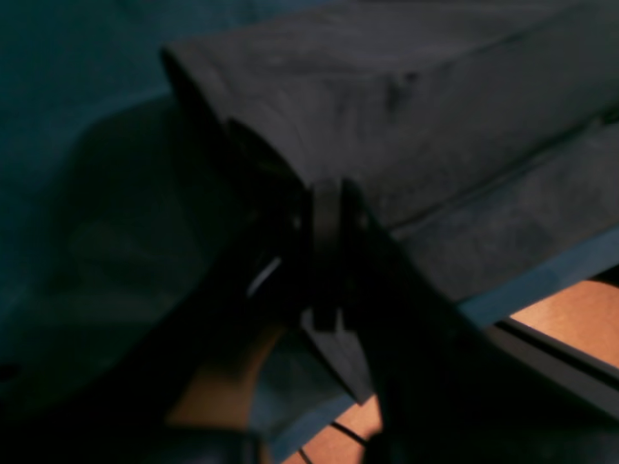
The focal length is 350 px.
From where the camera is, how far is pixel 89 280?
0.162 metres

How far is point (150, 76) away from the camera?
15.7 centimetres

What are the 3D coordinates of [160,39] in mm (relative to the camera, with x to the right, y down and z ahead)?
(-64, -84, 155)

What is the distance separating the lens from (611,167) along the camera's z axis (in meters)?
0.191

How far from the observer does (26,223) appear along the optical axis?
0.155m

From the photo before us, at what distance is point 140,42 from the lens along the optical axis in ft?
0.506

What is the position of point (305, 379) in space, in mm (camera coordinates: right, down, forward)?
(-2, 79, 186)

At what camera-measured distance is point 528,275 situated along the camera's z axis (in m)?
0.200

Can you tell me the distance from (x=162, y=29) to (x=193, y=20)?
0.014 metres

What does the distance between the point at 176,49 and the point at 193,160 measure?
45 millimetres

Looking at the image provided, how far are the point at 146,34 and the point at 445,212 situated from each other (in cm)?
15.8

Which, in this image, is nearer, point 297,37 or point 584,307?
point 297,37

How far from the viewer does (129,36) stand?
15.3 cm

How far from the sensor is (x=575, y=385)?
0.234 metres

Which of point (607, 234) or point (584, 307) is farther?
point (584, 307)

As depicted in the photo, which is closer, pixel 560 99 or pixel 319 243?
pixel 319 243

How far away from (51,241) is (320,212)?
0.431 ft

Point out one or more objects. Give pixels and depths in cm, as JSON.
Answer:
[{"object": "T-shirt", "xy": [451, 129], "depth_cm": 16.9}]
